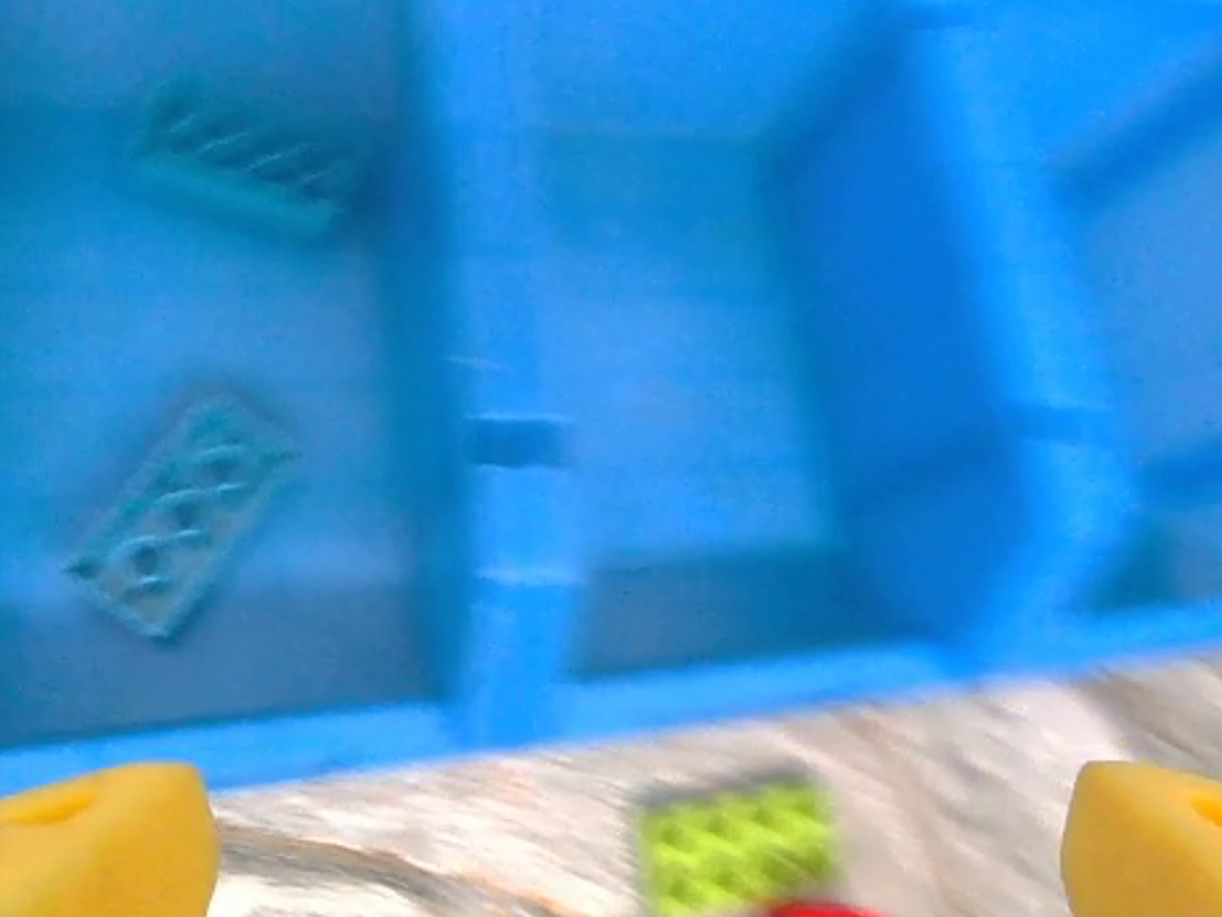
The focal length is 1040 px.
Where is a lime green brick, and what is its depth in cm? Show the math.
Position in the image: (754, 846)
Edges: (728, 792), (749, 904)
Span in pixels = √((749 - 728)² + (904 - 792)²) = 114 px
Physical span ≈ 3.5 cm
Depth = focal length · physical span / span in pixels = 1040 · 3.5 / 114 = 31.9 cm
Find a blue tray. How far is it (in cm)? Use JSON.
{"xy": [372, 303], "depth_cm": 35.5}
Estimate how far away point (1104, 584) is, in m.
0.415
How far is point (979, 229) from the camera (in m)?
0.306
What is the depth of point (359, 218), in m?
0.362
